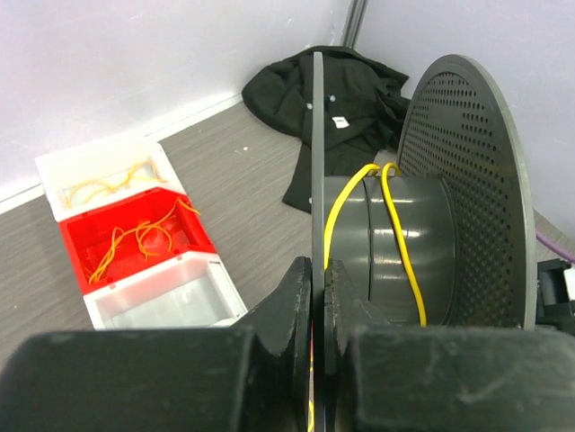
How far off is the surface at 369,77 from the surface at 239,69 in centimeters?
28.1 centimeters

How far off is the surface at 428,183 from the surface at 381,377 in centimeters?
14.6 centimeters

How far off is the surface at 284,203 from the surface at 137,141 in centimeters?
26.6 centimeters

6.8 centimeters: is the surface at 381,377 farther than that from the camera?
no

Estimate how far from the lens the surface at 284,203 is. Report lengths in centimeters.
70.8 centimeters

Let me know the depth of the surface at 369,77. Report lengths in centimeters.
84.4 centimeters

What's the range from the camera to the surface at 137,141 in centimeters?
66.6 centimeters

